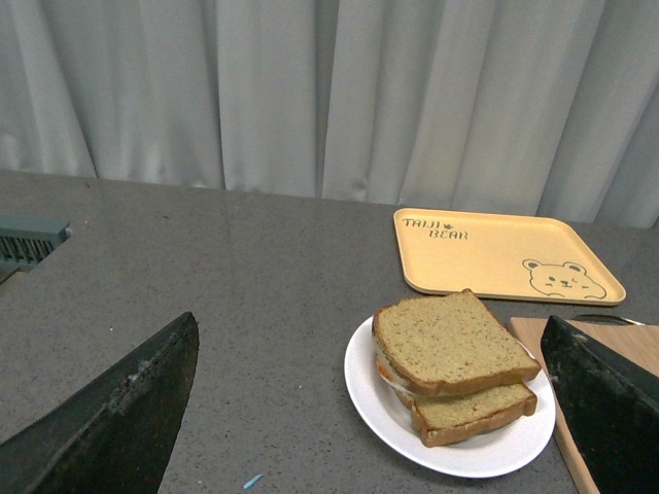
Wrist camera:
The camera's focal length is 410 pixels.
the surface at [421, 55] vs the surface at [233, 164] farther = the surface at [233, 164]
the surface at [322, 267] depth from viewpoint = 59 centimeters
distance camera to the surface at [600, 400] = 8 centimeters
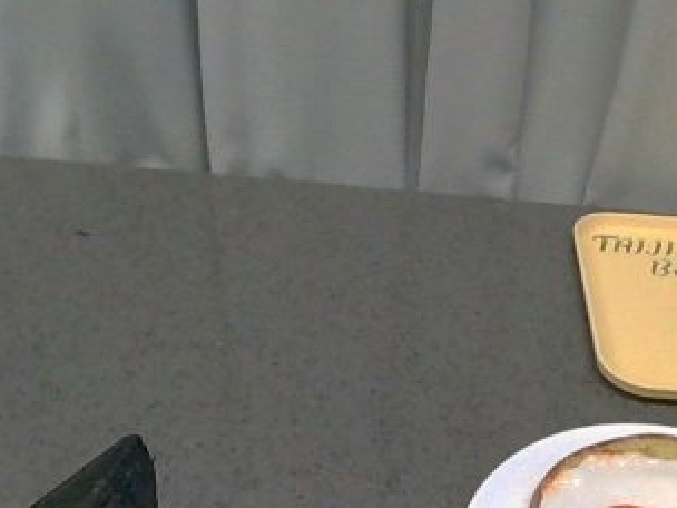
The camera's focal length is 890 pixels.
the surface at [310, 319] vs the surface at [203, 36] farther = the surface at [203, 36]
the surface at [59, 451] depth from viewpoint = 50 centimeters
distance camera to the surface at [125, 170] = 81 centimeters
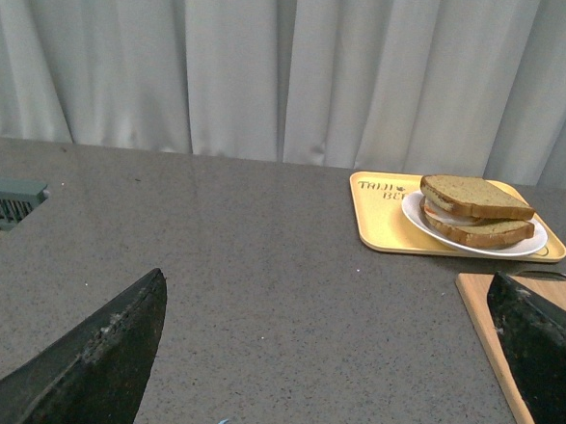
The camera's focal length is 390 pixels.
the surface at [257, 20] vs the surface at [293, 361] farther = the surface at [257, 20]
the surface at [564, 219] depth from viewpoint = 65 centimeters
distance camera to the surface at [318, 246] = 55 centimeters
